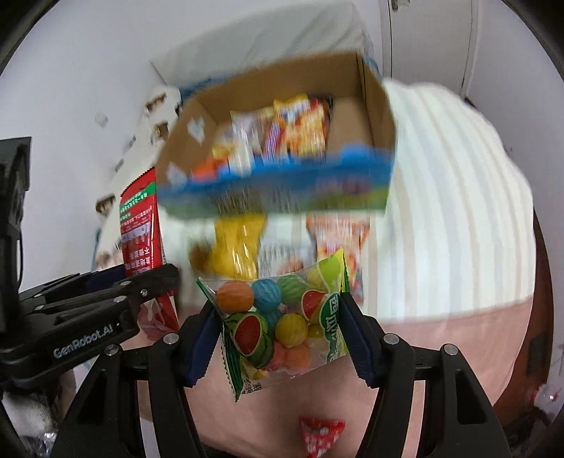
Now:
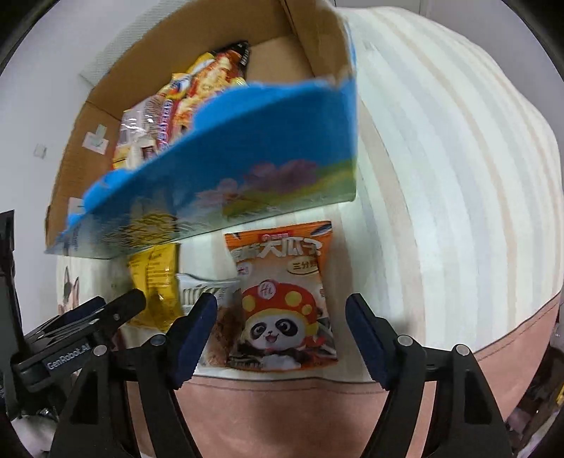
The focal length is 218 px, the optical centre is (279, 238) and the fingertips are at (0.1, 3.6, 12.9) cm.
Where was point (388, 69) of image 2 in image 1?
[417, 138]
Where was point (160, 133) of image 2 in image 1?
[269, 145]
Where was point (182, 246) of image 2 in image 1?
[269, 217]
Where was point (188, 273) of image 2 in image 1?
[268, 236]
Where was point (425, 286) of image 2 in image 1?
[418, 273]
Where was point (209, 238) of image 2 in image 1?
[292, 216]
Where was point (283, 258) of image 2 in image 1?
[342, 238]
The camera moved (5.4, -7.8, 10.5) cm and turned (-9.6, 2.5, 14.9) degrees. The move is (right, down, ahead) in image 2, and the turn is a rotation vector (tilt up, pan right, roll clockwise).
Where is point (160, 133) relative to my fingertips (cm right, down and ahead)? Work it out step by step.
Match in image 1: (269, 145)
Lens distortion: too large to triangulate
Depth ≈ 20.0 cm
Right of the camera ≈ -13.5 cm
Down from the camera ≈ -12.0 cm
Offset = (right, down, depth) - fingertips = (-13.5, -12.0, 20.0) - (0.1, 3.6, 12.9) = (-13.6, -15.6, 7.1) cm
Between the fingers? no
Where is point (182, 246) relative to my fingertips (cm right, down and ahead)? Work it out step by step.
Match in image 1: (269, 217)
Lens distortion: too large to triangulate
Depth ≈ 21.0 cm
Right of the camera ≈ -10.0 cm
Down from the camera ≈ 0.7 cm
Offset = (right, down, depth) - fingertips = (-10.0, 0.7, 21.0) - (0.1, 3.6, 12.9) = (-10.1, -2.9, 8.1) cm
Between the fingers? no
